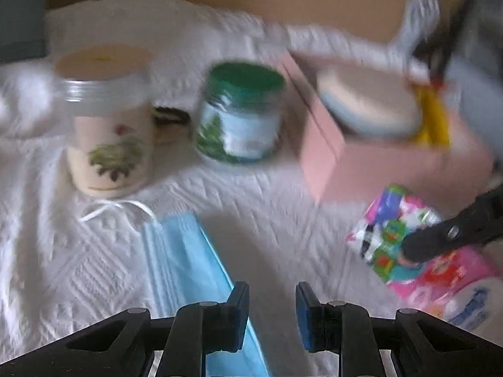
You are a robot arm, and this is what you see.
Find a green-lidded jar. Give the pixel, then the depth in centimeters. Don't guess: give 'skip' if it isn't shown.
x=242, y=119, 23.7 cm
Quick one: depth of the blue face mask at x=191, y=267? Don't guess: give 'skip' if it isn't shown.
The depth is 19.4 cm.
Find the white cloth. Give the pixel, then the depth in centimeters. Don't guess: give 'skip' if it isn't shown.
x=8, y=228, 18.5 cm
